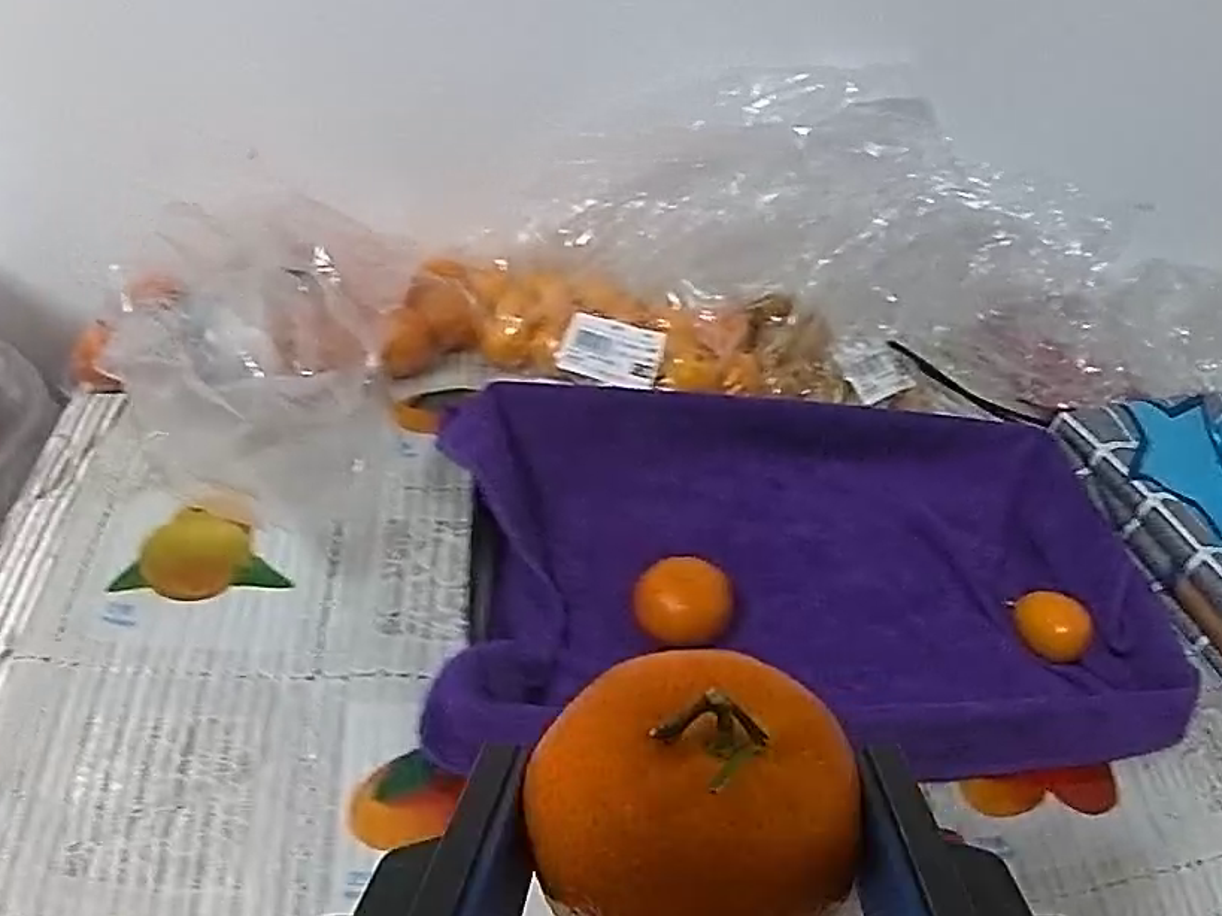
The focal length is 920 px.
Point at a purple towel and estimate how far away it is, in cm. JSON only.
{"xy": [875, 539], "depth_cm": 46.5}
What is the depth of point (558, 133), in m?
0.530
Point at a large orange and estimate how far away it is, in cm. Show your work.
Location: (693, 821)
Endpoints: (525, 816), (858, 816)
Span in pixels = 858 − 525 = 333 px
Real span ≈ 3.8 cm
Depth = focal length × real span / span in pixels = 920 × 3.8 / 333 = 10.5 cm
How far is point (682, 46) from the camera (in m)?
0.507
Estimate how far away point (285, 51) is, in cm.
46.0
